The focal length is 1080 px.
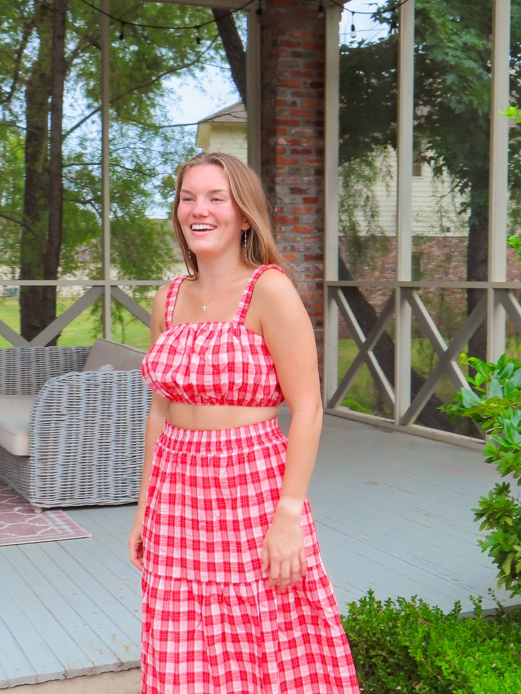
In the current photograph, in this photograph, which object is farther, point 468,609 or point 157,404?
point 468,609

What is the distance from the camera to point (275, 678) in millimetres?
2305

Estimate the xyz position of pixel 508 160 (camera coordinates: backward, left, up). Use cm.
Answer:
(-656, -152, 114)

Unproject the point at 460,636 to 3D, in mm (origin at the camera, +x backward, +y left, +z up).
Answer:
(-2737, -511, -740)

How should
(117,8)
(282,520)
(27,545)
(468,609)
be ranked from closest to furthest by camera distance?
1. (282,520)
2. (468,609)
3. (27,545)
4. (117,8)

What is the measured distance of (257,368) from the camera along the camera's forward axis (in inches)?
87.1

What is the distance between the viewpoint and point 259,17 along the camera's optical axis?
8846mm

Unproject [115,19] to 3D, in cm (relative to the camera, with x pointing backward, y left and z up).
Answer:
(-854, 114, 257)

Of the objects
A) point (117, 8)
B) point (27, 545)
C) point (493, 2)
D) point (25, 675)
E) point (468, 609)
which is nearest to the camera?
point (25, 675)

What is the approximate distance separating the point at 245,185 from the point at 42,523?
2906 millimetres

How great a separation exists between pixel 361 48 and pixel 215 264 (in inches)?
253

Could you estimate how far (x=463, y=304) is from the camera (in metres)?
7.09

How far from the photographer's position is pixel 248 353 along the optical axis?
220 centimetres

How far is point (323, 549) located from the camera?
4314 millimetres

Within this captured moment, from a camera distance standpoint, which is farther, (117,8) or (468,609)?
(117,8)

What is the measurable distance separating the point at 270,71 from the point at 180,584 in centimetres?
706

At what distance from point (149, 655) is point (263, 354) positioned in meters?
0.69

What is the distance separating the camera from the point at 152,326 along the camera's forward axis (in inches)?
96.4

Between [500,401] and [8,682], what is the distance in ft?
4.90

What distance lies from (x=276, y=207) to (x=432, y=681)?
6161 millimetres

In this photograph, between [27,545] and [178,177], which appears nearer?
[178,177]

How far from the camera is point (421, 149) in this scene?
7473 millimetres

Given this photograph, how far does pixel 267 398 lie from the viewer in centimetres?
227
